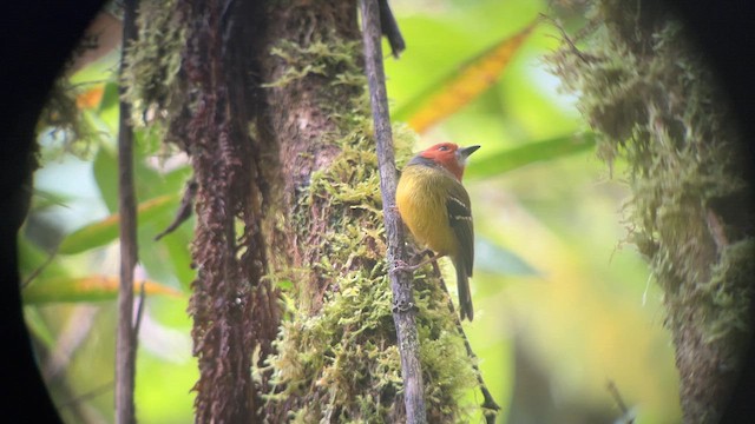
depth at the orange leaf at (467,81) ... 55.8 centimeters
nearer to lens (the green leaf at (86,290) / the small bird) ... the small bird
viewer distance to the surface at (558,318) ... 50.5 centimeters
